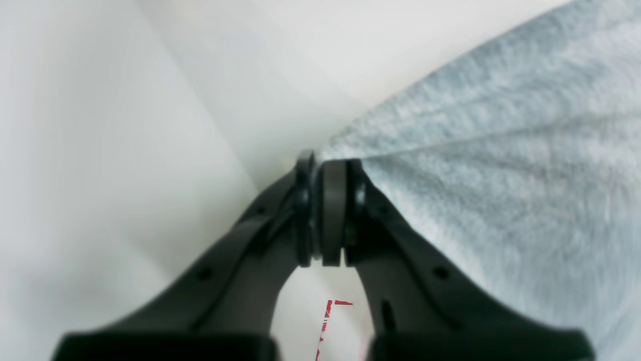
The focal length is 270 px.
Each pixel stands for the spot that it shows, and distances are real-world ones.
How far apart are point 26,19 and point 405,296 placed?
1.846 feet

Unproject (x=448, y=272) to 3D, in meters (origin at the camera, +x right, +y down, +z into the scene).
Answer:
(0.029, 0.021, 0.064)

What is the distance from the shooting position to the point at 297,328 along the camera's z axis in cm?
52.3

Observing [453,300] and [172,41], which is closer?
[453,300]

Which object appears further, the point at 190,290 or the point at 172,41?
the point at 172,41

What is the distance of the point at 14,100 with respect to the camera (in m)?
0.34

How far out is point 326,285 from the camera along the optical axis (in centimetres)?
57.1

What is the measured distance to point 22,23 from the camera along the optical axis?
0.35 m

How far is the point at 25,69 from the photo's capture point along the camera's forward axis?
35.0 cm

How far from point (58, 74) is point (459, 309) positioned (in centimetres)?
54.1

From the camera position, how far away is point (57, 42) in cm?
37.3

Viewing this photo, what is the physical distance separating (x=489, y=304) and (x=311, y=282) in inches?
22.51

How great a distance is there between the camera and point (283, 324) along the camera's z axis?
540 millimetres

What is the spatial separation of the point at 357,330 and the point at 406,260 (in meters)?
0.48

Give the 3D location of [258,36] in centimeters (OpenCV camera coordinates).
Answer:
(-11.3, -24.6, 45.5)

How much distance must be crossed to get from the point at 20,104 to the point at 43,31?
106 mm

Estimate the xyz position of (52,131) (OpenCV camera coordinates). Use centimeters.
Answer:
(-37.6, -7.1, 36.8)

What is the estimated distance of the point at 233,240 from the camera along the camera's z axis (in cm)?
7.2

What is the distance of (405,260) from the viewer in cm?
6.7
